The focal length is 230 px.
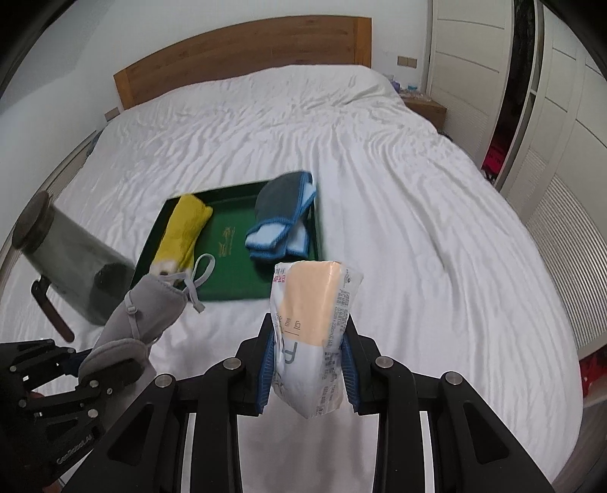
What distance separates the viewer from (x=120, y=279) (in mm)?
319

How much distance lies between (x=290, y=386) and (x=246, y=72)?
171.0 centimetres

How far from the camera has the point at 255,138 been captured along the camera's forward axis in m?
0.652

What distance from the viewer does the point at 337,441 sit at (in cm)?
21.1

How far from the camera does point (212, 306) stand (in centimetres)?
32.9

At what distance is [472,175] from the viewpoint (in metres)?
0.491

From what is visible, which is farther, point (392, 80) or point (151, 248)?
point (392, 80)

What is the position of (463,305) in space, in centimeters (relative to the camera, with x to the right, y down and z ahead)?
(23.3, 7.3, 29.4)

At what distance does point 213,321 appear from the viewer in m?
0.314

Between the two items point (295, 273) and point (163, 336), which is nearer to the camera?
point (295, 273)

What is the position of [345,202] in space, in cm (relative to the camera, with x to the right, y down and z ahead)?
(7.4, -10.0, 43.9)

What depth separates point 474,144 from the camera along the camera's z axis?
44.13 inches

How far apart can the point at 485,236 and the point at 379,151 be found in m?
0.342

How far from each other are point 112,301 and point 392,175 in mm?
609

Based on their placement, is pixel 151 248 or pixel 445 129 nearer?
pixel 151 248

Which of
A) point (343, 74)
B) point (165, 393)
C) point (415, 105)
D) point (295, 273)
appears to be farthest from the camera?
point (415, 105)

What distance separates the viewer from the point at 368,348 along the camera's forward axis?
0.293 ft

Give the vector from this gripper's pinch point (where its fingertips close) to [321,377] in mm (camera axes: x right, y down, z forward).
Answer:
(5, 17, -35)

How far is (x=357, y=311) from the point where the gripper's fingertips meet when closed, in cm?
19.8

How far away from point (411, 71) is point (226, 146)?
1553 mm

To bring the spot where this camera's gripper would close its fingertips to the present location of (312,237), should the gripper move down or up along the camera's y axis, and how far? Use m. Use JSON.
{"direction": "up", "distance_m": 0.066}

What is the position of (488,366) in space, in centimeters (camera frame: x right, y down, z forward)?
(26.0, 15.8, 23.6)

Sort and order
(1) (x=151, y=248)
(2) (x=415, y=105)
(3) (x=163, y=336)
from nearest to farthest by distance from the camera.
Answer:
(3) (x=163, y=336) < (1) (x=151, y=248) < (2) (x=415, y=105)

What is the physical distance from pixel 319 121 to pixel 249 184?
0.431 meters

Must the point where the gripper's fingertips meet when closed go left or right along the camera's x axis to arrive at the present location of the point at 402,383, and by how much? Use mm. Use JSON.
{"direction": "right", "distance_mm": 30}

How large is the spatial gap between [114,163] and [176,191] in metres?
0.600

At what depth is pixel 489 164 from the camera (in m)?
1.266
